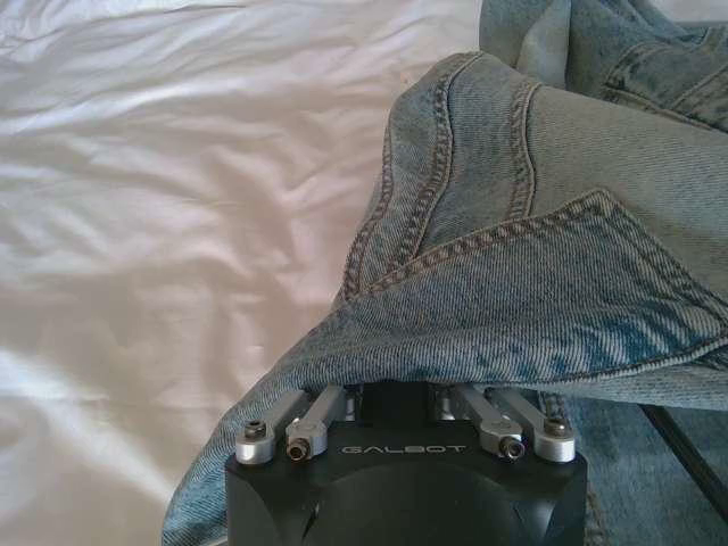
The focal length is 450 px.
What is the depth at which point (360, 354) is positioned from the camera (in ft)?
0.553

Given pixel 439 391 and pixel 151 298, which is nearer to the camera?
pixel 439 391

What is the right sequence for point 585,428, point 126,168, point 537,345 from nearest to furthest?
point 537,345, point 585,428, point 126,168

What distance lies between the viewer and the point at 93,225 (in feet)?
1.309

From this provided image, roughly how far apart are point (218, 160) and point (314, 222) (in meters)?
0.132

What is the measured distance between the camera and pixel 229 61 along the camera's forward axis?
21.25 inches

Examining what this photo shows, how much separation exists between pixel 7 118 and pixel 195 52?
277 millimetres

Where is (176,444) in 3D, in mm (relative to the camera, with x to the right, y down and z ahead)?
(-115, 101, 270)

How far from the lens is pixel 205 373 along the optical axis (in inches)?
11.57

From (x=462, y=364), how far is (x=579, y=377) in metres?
0.040

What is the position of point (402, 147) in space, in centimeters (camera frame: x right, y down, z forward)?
(2.1, -7.7, 26.4)

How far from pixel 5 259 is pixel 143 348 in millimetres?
198

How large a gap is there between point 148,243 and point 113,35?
18.85 inches

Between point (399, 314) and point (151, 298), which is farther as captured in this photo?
point (151, 298)

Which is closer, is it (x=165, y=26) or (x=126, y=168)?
(x=126, y=168)

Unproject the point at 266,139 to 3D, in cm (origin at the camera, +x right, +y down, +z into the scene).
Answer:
(-9.6, -13.4, 43.2)

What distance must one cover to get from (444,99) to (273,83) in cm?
30.7

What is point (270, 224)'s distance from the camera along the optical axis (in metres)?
0.365

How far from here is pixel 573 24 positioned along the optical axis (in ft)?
1.135

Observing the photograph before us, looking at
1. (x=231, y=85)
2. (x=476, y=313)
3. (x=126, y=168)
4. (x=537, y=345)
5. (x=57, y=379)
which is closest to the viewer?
(x=537, y=345)

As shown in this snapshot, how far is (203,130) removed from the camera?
460mm

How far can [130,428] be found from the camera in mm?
281

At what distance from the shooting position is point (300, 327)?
0.304 metres
